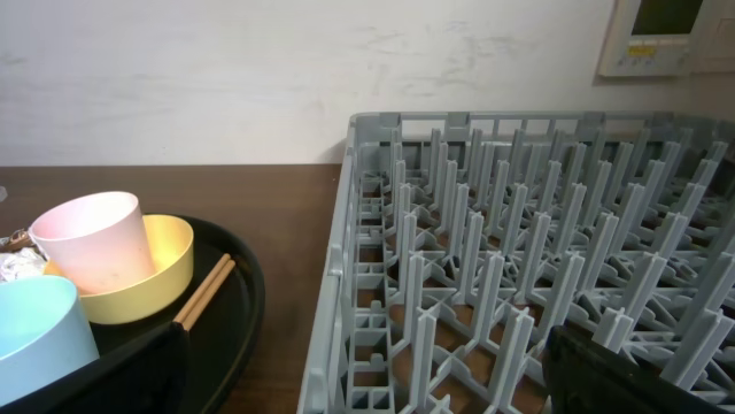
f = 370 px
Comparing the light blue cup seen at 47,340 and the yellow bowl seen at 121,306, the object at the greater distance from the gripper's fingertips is the yellow bowl.
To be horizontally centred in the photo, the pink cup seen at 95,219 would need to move right.
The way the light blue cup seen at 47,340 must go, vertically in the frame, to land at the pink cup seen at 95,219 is up.
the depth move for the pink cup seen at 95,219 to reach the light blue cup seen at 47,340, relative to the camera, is closer
